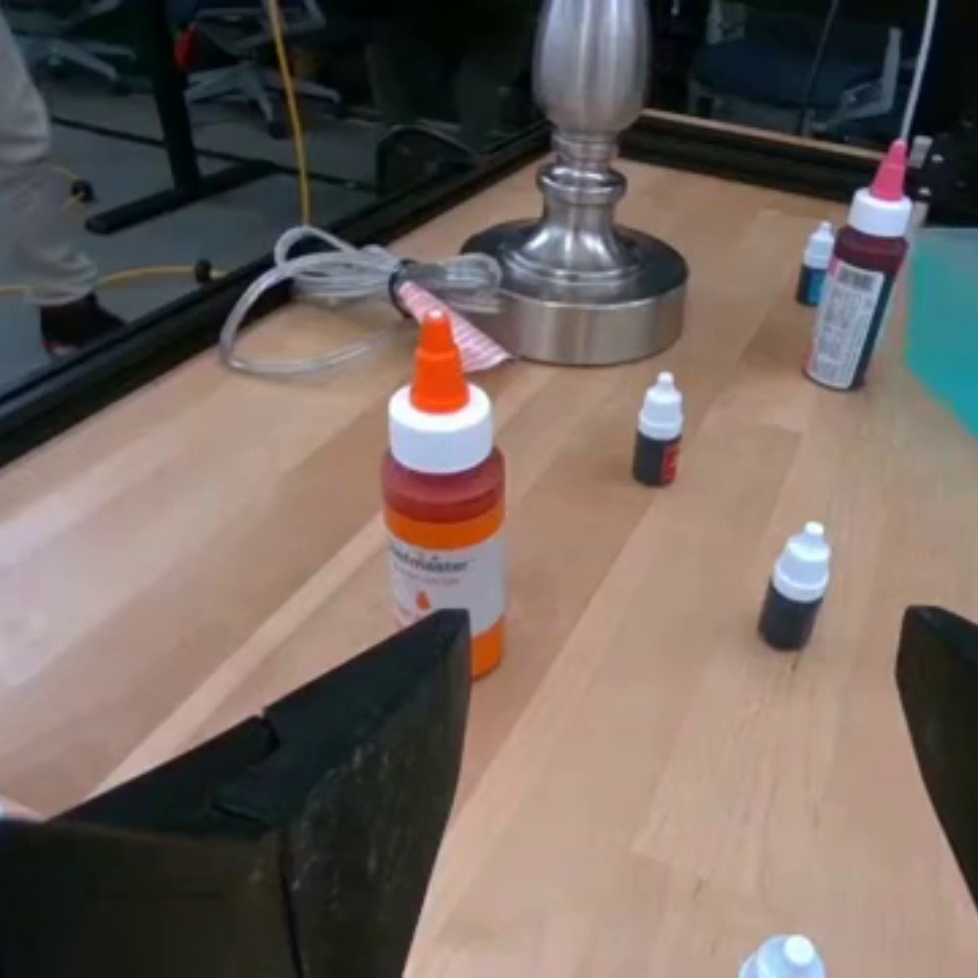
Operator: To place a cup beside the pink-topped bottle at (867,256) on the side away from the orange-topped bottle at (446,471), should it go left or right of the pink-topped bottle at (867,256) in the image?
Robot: right
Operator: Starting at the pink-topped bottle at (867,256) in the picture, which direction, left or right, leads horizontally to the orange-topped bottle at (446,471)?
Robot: left
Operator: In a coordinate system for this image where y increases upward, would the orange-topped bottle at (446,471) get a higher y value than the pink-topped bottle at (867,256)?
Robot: no
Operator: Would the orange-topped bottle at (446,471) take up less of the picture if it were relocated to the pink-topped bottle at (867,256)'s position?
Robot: yes
